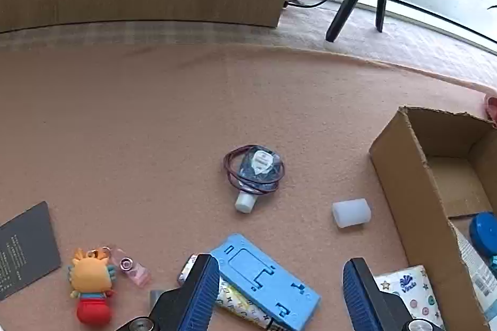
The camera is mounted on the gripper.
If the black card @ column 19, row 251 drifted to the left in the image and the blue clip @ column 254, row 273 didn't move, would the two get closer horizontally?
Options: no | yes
no
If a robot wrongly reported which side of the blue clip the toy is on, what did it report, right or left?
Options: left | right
right
